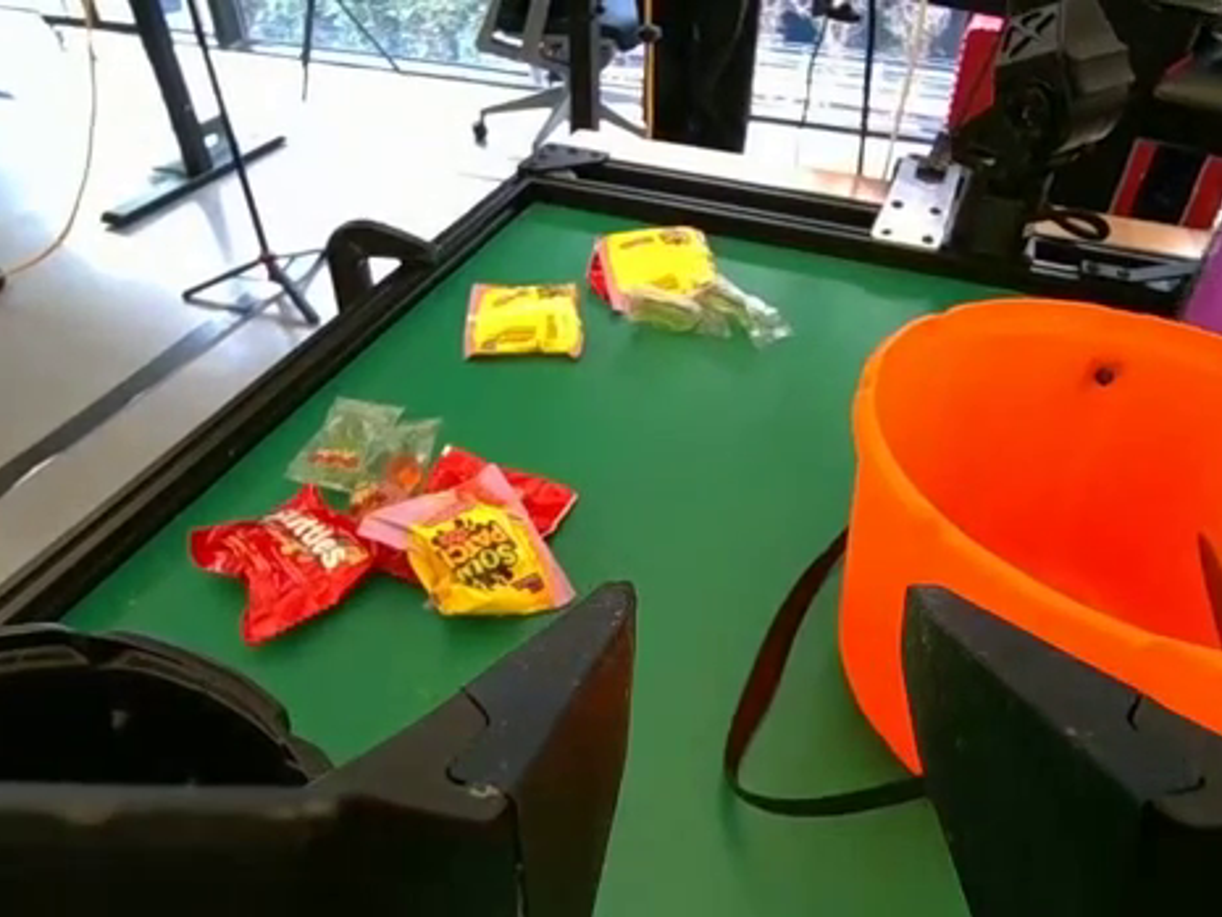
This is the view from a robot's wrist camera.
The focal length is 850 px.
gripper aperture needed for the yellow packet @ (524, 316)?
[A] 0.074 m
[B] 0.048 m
A
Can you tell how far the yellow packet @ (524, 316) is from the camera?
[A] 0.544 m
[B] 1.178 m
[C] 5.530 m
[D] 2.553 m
A
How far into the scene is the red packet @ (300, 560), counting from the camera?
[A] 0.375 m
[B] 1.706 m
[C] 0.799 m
A
